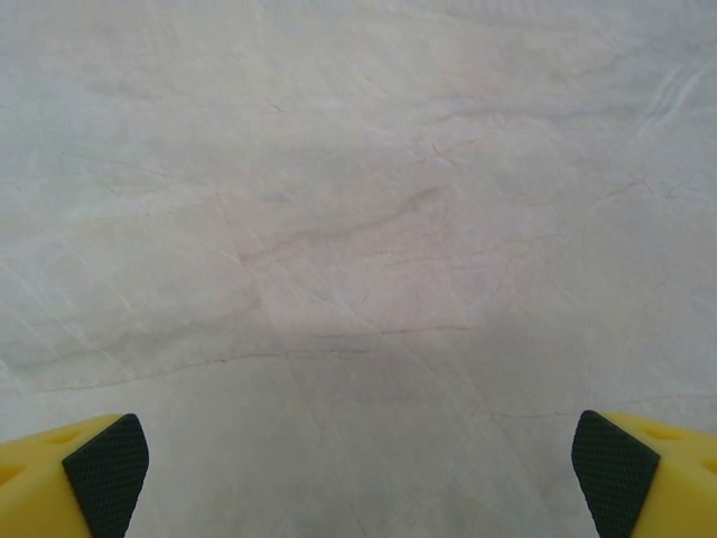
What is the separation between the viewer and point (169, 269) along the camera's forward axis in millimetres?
180

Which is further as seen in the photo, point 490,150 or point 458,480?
point 490,150

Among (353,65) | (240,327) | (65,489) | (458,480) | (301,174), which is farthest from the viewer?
(353,65)

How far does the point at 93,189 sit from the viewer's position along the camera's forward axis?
20.1 centimetres

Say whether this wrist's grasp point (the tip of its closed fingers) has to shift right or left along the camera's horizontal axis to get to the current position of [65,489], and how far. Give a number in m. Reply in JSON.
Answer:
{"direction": "left", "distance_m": 0.048}

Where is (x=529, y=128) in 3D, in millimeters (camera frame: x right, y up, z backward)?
(92, 74, -228)

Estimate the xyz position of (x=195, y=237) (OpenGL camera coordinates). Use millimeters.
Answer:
(-68, 14, -188)

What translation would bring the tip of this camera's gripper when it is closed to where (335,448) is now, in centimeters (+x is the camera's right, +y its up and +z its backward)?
(-0.7, -2.4, -5.3)

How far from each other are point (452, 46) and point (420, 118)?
69 millimetres

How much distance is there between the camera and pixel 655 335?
169 mm

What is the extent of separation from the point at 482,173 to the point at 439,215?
0.04 meters

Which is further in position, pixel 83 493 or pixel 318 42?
pixel 318 42

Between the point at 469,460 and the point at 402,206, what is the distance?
0.11 metres

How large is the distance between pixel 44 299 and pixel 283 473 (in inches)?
4.61

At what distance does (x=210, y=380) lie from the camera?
0.16m

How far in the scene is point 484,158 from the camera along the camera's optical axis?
0.708 ft

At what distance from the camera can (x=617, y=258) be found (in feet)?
0.61

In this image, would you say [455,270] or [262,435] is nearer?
[262,435]

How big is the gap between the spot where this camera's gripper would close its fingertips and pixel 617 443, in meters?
0.05

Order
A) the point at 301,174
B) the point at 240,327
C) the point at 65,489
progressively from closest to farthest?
the point at 65,489 → the point at 240,327 → the point at 301,174

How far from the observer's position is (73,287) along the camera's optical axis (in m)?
0.17

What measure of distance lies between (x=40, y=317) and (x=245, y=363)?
0.08m

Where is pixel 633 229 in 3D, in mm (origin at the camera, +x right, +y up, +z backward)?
(126, 19, -195)

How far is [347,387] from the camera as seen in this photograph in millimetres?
157

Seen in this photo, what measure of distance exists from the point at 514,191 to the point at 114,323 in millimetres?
180

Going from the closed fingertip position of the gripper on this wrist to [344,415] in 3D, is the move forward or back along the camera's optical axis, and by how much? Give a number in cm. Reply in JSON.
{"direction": "forward", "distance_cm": 5.9}

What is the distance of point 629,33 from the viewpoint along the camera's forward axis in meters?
0.27
